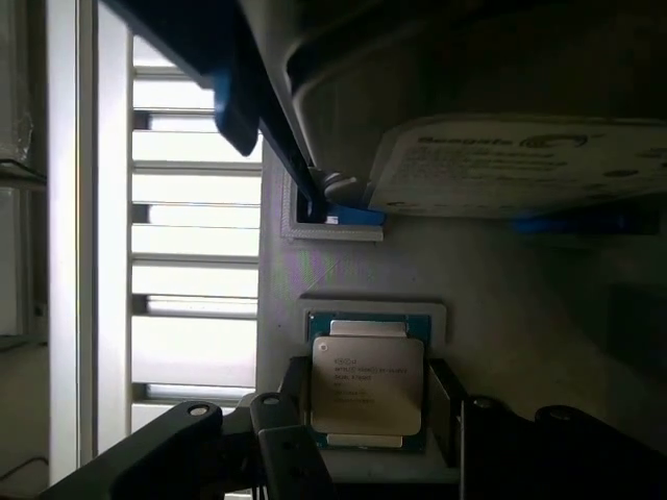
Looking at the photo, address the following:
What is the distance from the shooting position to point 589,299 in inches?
6.48

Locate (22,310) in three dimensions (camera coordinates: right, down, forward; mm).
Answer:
(-716, 129, 936)

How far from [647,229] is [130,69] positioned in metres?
0.207

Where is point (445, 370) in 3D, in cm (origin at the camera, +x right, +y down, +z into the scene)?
(3.8, 3.9, 13.8)

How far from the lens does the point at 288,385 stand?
122mm

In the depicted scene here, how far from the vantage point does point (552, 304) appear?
16.5 centimetres

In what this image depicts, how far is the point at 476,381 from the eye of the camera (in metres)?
0.168

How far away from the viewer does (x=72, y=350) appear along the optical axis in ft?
0.588

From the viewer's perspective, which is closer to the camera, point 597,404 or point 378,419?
point 378,419

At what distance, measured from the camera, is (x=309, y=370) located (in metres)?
0.145

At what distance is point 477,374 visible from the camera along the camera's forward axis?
0.168 metres

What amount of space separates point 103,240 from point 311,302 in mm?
98

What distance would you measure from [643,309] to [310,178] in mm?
135

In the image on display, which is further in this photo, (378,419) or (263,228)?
(263,228)

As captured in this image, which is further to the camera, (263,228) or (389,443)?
(263,228)

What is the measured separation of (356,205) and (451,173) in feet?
0.206

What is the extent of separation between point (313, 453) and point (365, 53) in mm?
71

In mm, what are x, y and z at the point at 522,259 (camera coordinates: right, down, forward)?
(77, 2, 165)

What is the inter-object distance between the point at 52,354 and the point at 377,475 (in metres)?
0.150

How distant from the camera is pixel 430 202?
4.75 inches

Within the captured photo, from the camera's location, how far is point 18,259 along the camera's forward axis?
92.2 centimetres
